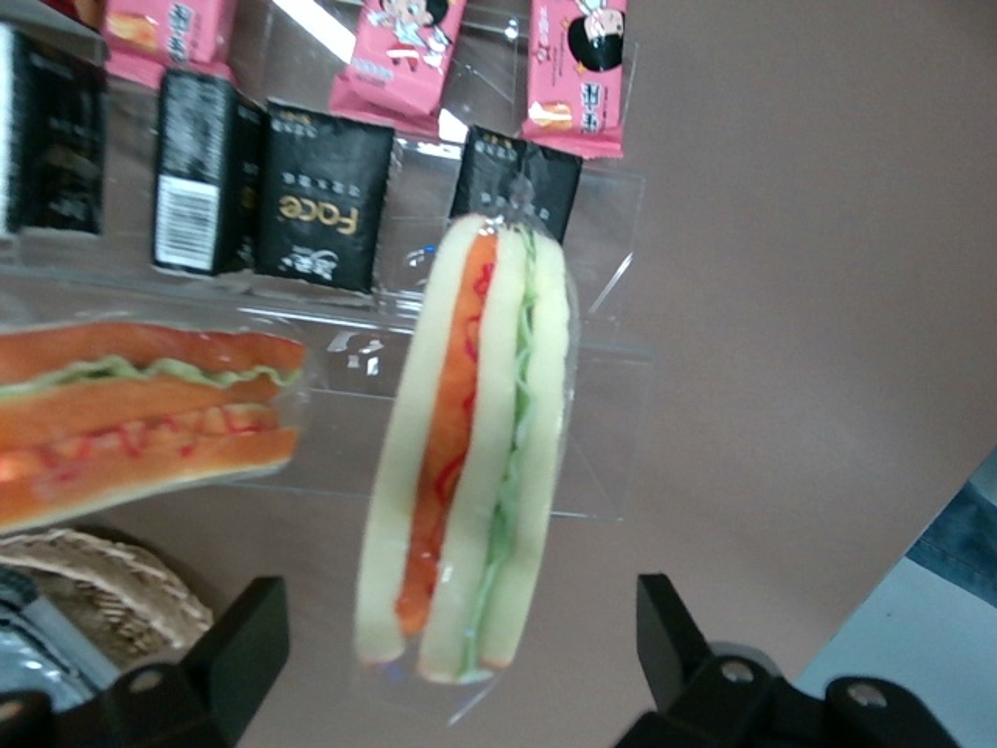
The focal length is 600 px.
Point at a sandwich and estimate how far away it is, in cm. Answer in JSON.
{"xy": [469, 452], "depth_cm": 17.9}
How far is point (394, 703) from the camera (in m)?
0.442
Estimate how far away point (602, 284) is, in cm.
39.5
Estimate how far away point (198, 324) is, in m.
0.195
